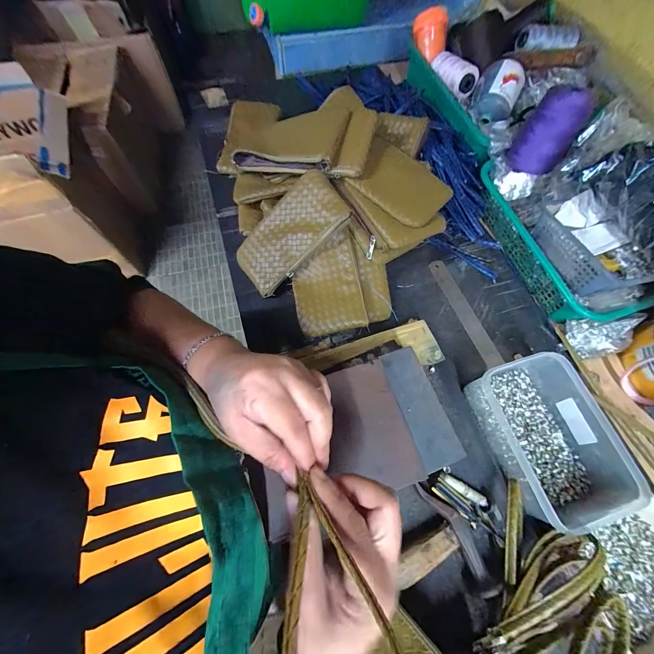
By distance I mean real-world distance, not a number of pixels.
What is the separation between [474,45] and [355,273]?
2.135 feet

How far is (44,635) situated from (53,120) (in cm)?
166.2

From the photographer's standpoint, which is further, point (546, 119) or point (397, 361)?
point (546, 119)

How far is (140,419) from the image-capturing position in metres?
0.188

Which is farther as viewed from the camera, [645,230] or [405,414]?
[645,230]

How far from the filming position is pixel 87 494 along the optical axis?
6.20 inches

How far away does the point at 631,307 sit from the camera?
431mm

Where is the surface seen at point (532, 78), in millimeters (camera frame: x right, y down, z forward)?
(403, -486, 560)

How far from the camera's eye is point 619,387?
0.462 meters

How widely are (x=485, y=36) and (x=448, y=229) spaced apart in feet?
1.589

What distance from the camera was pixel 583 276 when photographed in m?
0.431

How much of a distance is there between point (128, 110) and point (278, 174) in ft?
4.734

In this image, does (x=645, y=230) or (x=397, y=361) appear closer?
(x=397, y=361)

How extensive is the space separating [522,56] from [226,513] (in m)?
0.884

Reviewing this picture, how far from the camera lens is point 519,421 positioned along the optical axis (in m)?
0.420

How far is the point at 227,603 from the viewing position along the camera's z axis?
172 millimetres

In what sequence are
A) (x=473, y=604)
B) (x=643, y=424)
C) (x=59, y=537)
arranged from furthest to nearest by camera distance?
(x=643, y=424)
(x=473, y=604)
(x=59, y=537)

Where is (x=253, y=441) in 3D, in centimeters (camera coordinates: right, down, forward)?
(-4.8, 7.6, 18.8)

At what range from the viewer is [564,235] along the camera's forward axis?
44.6 centimetres

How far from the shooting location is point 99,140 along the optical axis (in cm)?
127.5

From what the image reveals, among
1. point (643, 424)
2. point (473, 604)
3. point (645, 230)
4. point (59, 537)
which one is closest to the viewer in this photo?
point (59, 537)

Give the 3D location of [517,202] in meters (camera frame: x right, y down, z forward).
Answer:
(0.379, -0.247, 0.568)

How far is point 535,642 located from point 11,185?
1537 mm
